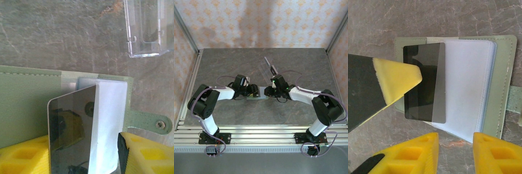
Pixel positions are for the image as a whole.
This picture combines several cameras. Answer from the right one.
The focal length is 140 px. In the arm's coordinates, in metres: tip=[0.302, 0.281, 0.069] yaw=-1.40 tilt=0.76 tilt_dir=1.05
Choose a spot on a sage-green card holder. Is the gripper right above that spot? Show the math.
Sage-green card holder: pixel (503, 79)
Going straight down, the gripper lands at: (487, 123)
Gap right in the picture ≈ 0.015 m
Gap up in the picture ≈ 0.040 m
Picture right, in the arm's axes = (cos(yaw), sin(yaw)) = (cos(-1.40), sin(-1.40)) = (0.170, -0.985)
Picture up, in the arm's axes = (-sin(yaw), cos(yaw)) = (0.985, 0.170)
Move = gap right * picture right + gap up * picture up = 0.015 * (0.170, -0.985) + 0.040 * (0.985, 0.170) = (0.042, -0.008) m
Target = tip + move = (0.302, 0.281) + (0.042, -0.008) = (0.344, 0.273) m
Distance to move = sqrt(0.042^2 + (-0.008)^2) = 0.043 m
Lined up (within 0.02 m)? 0.043 >= 0.02, so no
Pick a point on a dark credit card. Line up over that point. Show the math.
Dark credit card: pixel (424, 87)
Going straight down, the gripper lands at: (487, 123)
Gap right in the picture ≈ -0.071 m
Gap up in the picture ≈ 0.034 m
Picture right, in the arm's axes = (cos(yaw), sin(yaw)) = (cos(-1.40), sin(-1.40)) = (0.170, -0.985)
Picture up, in the arm's axes = (-sin(yaw), cos(yaw)) = (0.985, 0.170)
Move = gap right * picture right + gap up * picture up = -0.071 * (0.170, -0.985) + 0.034 * (0.985, 0.170) = (0.021, 0.076) m
Target = tip + move = (0.302, 0.281) + (0.021, 0.076) = (0.323, 0.357) m
Distance to move = sqrt(0.021^2 + 0.076^2) = 0.079 m
Lined up to begin with (within 0.02 m)? 0.079 >= 0.02, so no
